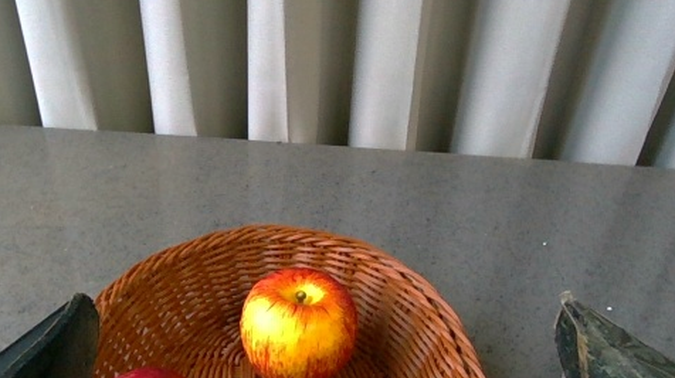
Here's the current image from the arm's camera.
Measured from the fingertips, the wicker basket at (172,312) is 0.314 meters away.
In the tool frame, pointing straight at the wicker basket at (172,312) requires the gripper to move down.
